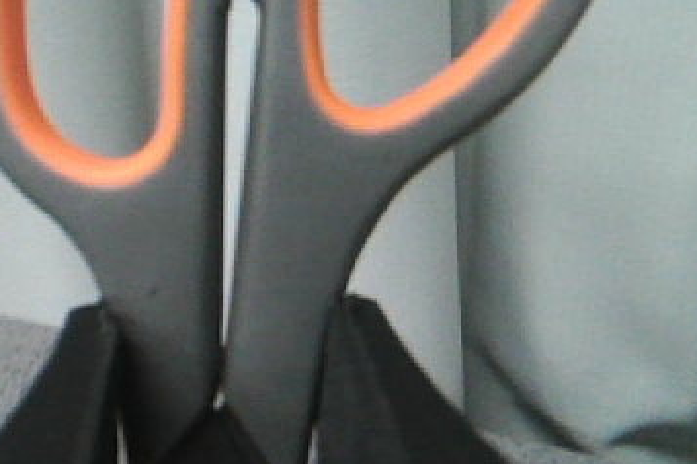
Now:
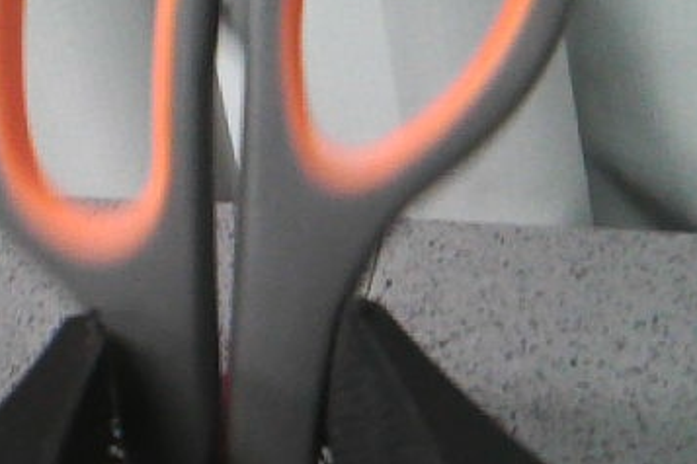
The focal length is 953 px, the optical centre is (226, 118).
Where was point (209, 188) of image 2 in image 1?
moved
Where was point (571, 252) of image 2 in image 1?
hidden
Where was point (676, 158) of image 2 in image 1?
[538, 367]
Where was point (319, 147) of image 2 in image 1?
moved
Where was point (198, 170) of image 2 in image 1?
moved
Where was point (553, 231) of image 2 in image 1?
hidden
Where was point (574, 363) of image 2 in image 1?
out of view
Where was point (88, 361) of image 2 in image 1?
on the gripper
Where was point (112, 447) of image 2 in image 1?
on the gripper
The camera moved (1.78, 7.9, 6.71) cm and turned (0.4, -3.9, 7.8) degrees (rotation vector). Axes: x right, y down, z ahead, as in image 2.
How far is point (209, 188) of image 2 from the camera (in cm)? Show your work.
Same point in image 1: it moved, so can't triangulate
Estimated depth ~ 10.9 cm
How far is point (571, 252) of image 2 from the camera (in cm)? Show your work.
Same point in image 1: hidden, so can't triangulate
Estimated depth ~ 32.2 cm
